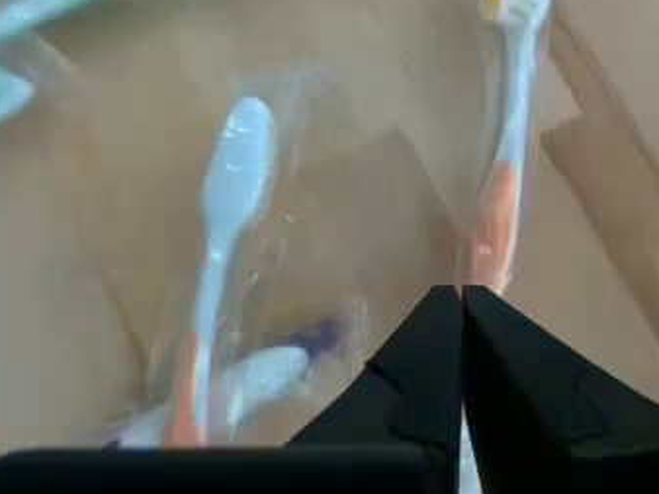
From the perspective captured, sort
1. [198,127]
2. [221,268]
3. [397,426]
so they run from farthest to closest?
[198,127]
[221,268]
[397,426]

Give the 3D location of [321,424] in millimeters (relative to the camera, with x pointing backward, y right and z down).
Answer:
(-64, -1, 17)

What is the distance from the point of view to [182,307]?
0.173 metres

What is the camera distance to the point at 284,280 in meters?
0.169

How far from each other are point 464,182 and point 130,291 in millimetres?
92

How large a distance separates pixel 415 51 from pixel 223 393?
0.329ft

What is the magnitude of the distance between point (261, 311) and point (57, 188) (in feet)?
0.211

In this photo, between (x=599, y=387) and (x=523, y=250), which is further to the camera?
(x=523, y=250)

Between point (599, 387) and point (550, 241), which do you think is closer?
point (599, 387)

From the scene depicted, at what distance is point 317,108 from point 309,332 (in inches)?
2.31

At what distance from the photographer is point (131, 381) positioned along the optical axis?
17.5 centimetres

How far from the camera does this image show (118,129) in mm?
177

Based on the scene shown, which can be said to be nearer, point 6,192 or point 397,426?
point 397,426

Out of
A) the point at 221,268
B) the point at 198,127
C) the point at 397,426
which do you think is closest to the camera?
the point at 397,426

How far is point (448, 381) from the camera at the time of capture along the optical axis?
0.234 ft

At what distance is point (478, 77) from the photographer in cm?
16.2

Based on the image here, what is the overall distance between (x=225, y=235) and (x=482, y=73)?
7.7 centimetres

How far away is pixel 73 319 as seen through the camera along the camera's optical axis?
0.178 m

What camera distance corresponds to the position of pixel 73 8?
0.570 feet

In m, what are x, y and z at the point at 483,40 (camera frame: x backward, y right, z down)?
(-0.162, 0.041, -0.055)

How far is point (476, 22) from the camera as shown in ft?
0.533

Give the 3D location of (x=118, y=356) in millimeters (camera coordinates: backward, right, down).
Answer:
(-176, -54, 28)

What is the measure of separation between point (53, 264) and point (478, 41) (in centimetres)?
12.7
